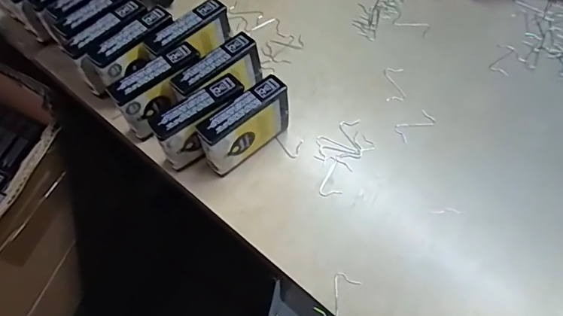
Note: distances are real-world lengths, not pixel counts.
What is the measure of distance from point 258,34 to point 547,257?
306 mm

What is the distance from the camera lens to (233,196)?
332mm

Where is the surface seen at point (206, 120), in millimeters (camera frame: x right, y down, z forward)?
(-53, -27, 299)

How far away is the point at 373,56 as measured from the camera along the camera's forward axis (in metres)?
0.40

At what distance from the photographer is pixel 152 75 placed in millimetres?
319

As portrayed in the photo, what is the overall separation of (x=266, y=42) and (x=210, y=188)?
15.6cm

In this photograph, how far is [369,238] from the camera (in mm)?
318

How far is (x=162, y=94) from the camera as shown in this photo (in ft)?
1.08

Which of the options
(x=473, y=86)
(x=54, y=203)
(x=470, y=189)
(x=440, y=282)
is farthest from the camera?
(x=54, y=203)

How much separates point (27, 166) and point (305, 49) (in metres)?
0.28

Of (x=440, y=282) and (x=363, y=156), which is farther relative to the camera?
(x=363, y=156)

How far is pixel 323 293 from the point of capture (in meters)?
0.30

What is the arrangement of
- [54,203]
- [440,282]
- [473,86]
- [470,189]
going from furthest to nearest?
[54,203], [473,86], [470,189], [440,282]

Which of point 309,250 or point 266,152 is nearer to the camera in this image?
point 309,250

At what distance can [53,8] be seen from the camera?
1.148 feet

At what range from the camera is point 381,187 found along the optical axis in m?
0.34

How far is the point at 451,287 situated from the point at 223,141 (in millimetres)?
194

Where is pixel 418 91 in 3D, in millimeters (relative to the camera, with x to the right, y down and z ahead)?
(123, -59, 377)

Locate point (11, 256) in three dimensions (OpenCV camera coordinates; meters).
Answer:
(-0.264, 0.097, 0.414)

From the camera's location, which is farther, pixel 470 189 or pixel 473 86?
pixel 473 86

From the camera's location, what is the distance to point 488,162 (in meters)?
0.35

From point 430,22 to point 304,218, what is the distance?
0.776 feet

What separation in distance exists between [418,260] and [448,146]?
0.10 m
